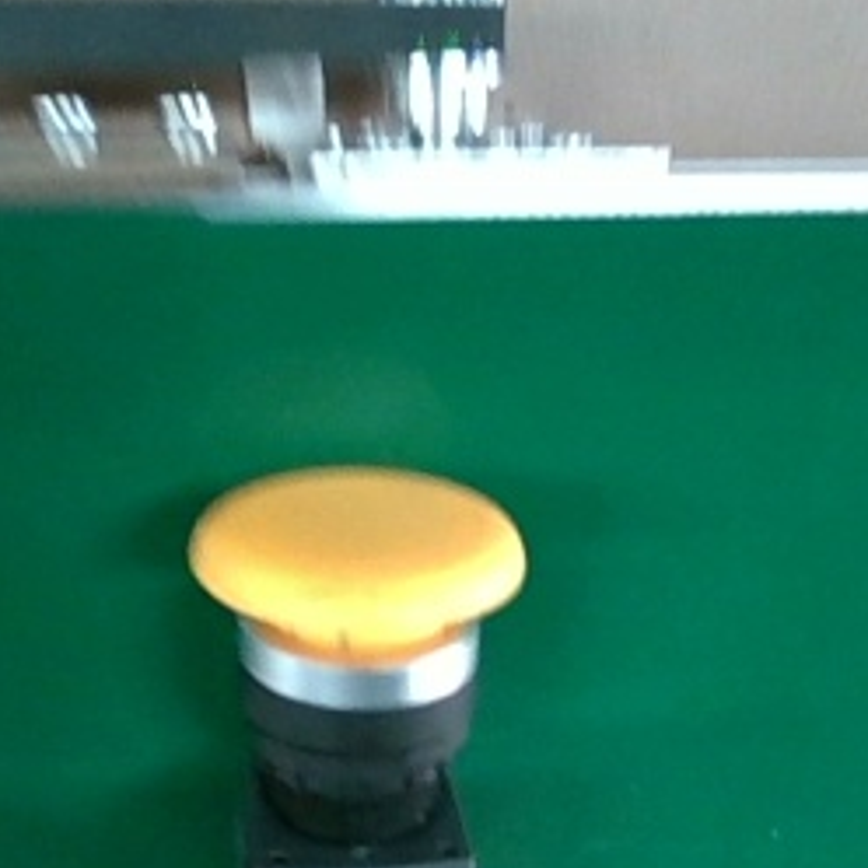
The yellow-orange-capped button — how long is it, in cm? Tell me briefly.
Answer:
About 4.0 cm, I think.
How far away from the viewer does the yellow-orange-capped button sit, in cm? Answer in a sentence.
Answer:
It's about 16.1 cm away.
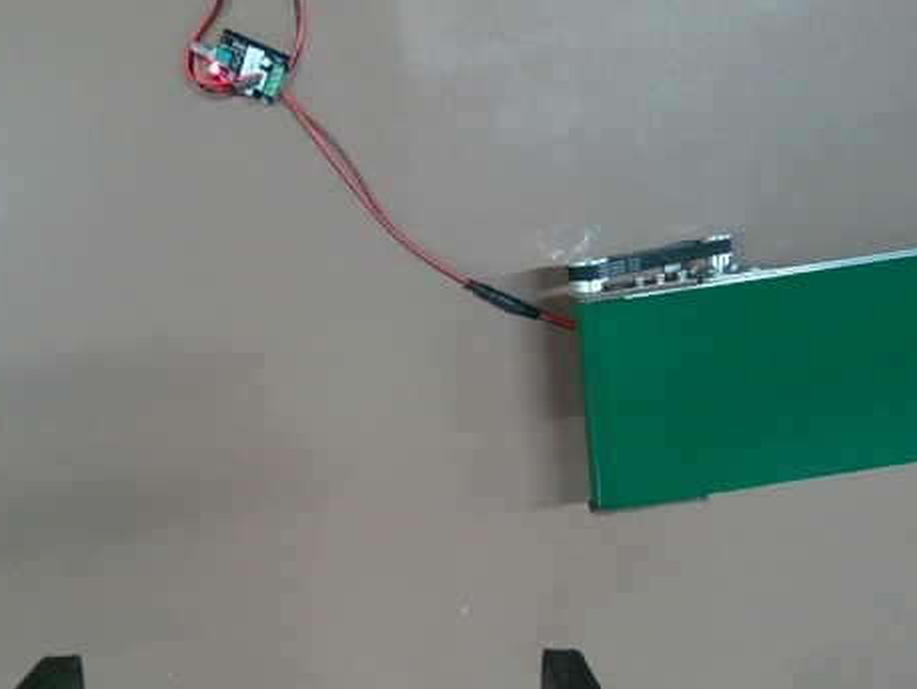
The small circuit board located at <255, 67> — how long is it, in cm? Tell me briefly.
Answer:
About 5.0 cm, I think.
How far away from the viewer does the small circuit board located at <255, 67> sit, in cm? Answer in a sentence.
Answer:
It's about 53.0 cm away.
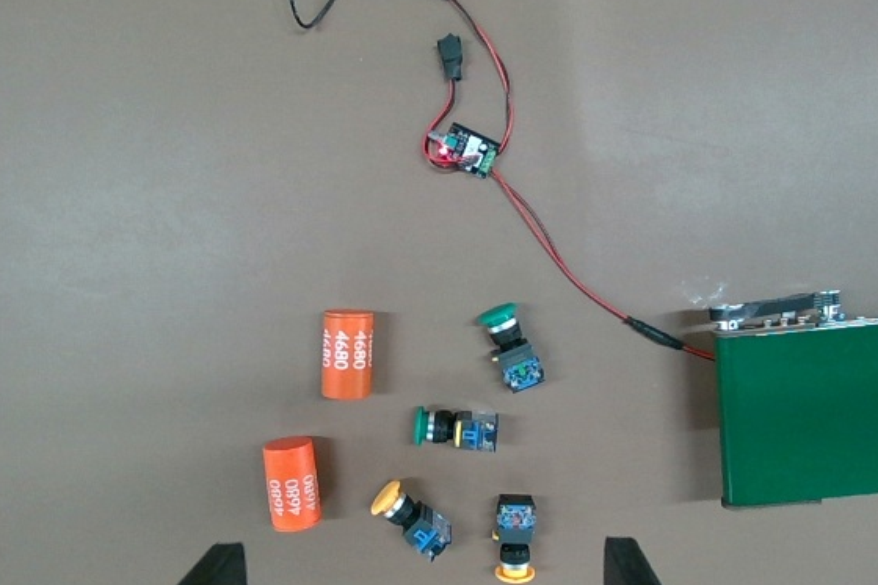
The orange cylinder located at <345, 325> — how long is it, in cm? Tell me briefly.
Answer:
About 8.2 cm, I think.
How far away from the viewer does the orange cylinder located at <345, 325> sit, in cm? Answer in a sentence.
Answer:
It's about 55.2 cm away.
